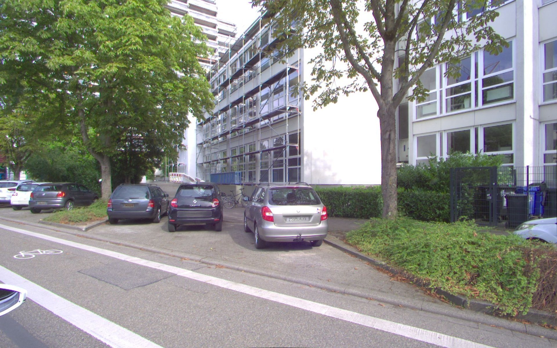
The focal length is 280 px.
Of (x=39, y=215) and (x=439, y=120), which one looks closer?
(x=39, y=215)

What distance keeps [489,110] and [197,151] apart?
25.4 metres

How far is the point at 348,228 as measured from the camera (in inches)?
379

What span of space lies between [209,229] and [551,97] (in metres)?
17.8

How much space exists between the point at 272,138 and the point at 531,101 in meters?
13.2

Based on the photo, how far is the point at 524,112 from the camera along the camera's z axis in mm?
12779

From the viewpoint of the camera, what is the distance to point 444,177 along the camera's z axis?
10805 mm

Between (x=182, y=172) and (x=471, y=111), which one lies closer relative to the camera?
(x=471, y=111)

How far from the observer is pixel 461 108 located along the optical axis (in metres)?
16.3

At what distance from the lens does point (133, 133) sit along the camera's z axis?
18148 mm

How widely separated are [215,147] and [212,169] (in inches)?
111

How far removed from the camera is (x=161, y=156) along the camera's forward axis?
2135cm

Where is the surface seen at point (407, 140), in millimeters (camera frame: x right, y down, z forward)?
(8394, -2428, 18613)

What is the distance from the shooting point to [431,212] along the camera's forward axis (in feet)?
32.7

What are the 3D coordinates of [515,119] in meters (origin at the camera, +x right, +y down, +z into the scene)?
(10.88, -2.66, 13.11)

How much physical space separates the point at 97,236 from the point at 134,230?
1217mm

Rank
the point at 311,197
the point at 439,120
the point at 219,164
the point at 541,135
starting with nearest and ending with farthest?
the point at 311,197 < the point at 541,135 < the point at 439,120 < the point at 219,164

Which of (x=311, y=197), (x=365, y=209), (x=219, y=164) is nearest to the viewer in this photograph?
(x=311, y=197)

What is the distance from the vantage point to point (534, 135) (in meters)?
13.2

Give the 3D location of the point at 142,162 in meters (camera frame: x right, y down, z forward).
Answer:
(-9.74, -1.13, 20.34)

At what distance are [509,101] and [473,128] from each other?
5.85ft

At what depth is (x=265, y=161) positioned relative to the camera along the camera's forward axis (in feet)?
63.0

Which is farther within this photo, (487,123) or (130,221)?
(487,123)
